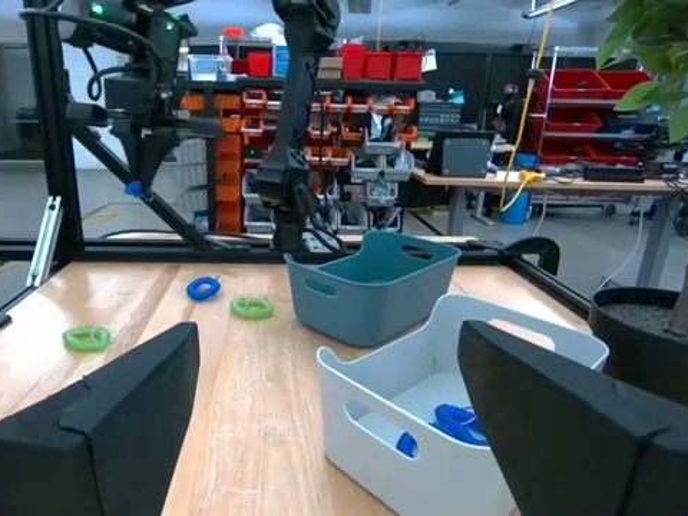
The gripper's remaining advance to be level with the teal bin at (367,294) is 12.9 in.
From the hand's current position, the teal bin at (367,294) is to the right.
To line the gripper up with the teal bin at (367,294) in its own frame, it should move 3.0 in to the right and 5.5 in down.
